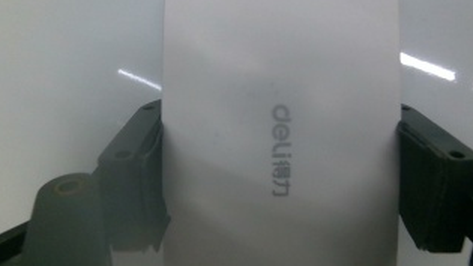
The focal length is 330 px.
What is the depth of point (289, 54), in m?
0.083
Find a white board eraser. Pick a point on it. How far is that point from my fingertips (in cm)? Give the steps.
Where the fingertips would meet: at (268, 119), depth ≈ 11.2 cm
White board eraser: at (281, 95), depth ≈ 8.3 cm
Forward = object depth - fingertip depth = 8.3 - 11.2 = -2.9 cm
Right of the fingertips ≈ 0.1 cm
Down from the fingertips ≈ -0.8 cm
Total distance = √(forward² + right² + down²) = √((-2.9)² + 0.1² + (-0.8)²) = 3.0 cm
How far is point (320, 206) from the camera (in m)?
0.083
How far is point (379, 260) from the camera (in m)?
0.084
